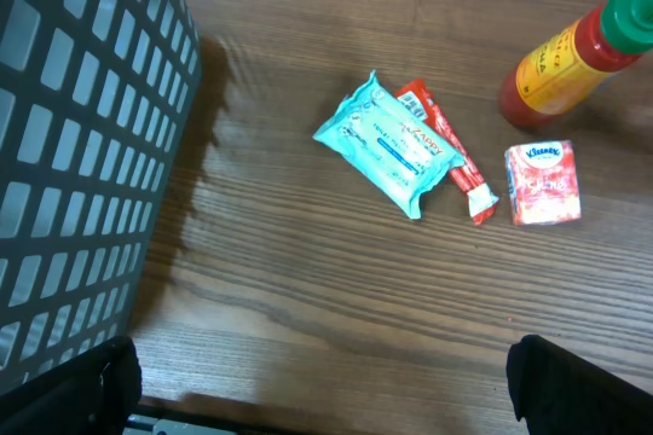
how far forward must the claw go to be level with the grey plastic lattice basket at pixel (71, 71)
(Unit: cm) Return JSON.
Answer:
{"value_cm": 13.1}
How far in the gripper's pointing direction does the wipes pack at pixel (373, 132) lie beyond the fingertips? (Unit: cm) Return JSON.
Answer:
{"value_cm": 28.6}
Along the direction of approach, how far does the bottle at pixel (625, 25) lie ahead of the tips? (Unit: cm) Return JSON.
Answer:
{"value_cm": 19.1}
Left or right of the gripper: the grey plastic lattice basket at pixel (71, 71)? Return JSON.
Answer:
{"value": "left"}
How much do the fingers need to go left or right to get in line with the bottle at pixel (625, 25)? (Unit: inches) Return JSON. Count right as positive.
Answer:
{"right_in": 7.0}
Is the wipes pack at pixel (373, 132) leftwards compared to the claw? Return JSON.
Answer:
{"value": false}
